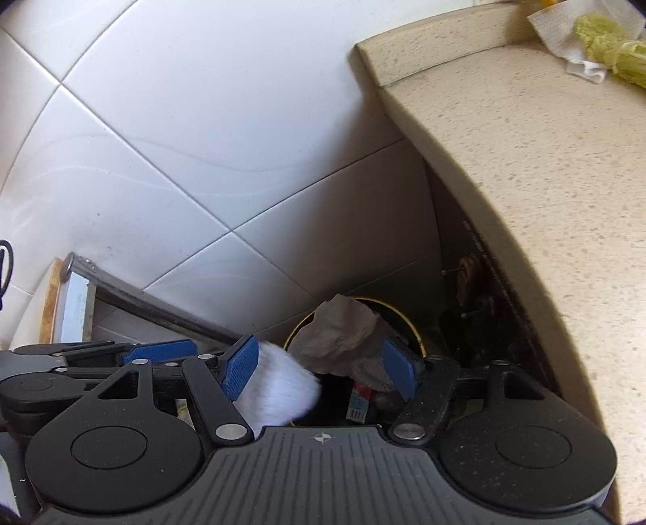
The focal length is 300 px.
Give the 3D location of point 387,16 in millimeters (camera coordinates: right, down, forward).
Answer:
(52, -205, 173)

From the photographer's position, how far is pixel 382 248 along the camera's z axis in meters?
0.434

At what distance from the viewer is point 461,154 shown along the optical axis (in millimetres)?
156

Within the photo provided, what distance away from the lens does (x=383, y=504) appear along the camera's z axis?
0.123 feet

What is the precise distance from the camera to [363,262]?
452 mm

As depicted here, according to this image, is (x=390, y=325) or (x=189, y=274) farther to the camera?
(x=390, y=325)

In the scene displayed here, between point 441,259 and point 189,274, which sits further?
point 441,259

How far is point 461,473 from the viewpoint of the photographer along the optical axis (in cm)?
4.2

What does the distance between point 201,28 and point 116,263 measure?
0.289m

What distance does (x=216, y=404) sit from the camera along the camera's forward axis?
0.218 ft

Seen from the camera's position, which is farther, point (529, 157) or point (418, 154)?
point (418, 154)

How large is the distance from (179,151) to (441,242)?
0.376m

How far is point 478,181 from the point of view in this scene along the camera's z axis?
14.5cm

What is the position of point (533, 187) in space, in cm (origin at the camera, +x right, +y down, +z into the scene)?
(11.2, -4.5, 12.9)

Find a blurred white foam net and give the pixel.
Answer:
(279, 394)

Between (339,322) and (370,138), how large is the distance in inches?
11.02

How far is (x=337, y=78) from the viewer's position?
21.7 cm

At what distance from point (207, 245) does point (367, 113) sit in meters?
0.232

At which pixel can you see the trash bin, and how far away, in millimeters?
(416, 335), 391 millimeters
